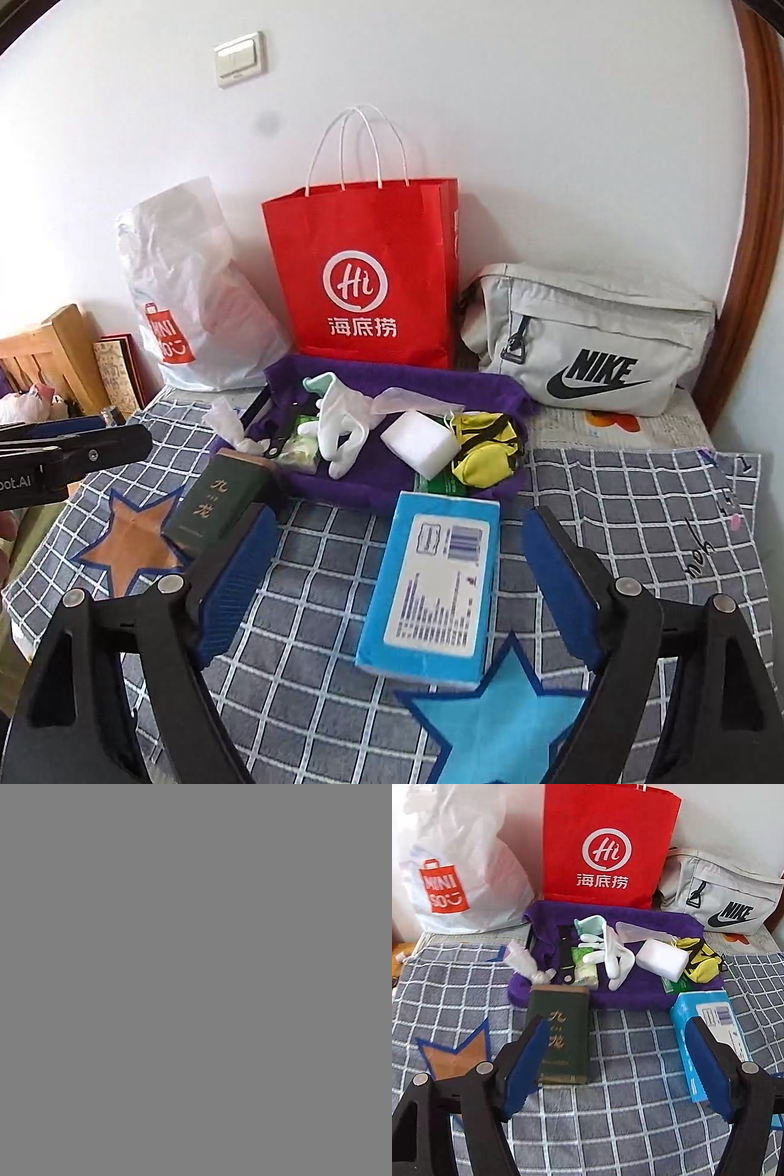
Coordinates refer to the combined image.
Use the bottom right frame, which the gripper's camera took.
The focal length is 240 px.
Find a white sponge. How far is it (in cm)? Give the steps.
Location: (661, 958)
Endpoints: (640, 948), (684, 969)
Size in the image = sqrt((684 - 640)^2 + (969 - 948)^2) = 49 px
Real size ≈ 8.5 cm
Depth = focal length * real size / size in the image = 240 * 8.5 / 49 = 41.6 cm
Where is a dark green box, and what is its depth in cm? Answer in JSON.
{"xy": [562, 1035], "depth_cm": 26.5}
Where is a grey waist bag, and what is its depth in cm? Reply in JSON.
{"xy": [726, 898], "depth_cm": 48.6}
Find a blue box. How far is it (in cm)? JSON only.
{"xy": [726, 1020], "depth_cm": 32.3}
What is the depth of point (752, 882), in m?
0.488
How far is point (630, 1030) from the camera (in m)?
0.351
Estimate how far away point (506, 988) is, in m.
0.352
